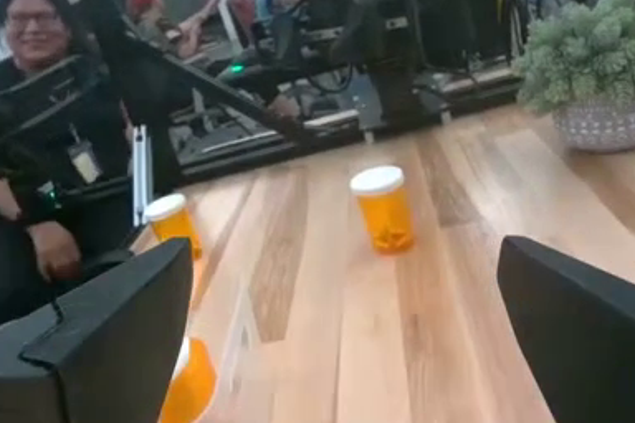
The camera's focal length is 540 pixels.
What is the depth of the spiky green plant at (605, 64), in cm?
48.5
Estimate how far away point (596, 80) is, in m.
0.468
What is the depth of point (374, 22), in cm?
54.4
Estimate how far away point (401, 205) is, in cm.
45.5
